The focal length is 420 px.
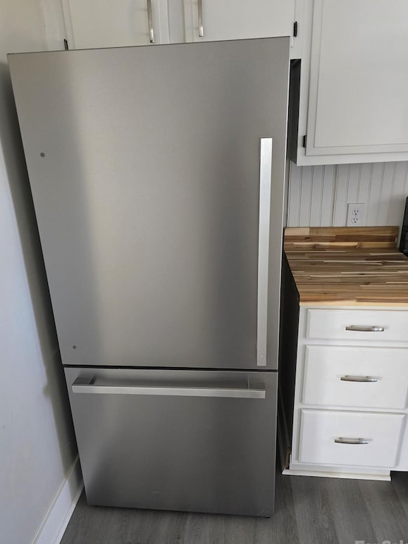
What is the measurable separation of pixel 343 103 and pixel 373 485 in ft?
5.23

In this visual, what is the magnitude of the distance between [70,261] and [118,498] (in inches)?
39.8

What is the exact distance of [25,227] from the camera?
143 cm

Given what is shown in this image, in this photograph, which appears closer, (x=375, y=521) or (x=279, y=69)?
(x=279, y=69)

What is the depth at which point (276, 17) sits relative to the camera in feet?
4.96

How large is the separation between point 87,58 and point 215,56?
14.0 inches

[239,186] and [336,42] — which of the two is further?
[336,42]

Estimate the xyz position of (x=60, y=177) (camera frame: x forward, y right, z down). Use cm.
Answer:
(129, -44, -29)

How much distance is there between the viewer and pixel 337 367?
160 centimetres

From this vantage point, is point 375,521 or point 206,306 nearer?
point 206,306

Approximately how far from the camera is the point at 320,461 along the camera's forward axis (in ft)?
5.75

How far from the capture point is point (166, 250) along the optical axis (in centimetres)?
132

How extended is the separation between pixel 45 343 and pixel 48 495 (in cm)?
58

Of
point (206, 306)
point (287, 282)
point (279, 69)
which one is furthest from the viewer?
point (287, 282)

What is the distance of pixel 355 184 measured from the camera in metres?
1.98

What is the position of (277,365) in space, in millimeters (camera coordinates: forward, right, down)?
(1417, 247, 316)

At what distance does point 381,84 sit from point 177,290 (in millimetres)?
1082

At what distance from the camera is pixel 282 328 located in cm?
217

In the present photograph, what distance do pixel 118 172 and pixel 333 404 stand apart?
119cm

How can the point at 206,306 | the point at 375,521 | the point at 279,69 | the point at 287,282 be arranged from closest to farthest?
the point at 279,69
the point at 206,306
the point at 375,521
the point at 287,282

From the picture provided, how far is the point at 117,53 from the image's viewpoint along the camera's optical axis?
118 cm

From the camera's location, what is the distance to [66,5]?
5.00 ft

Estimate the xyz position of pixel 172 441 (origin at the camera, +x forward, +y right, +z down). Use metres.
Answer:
(1.56, -0.12, 0.63)
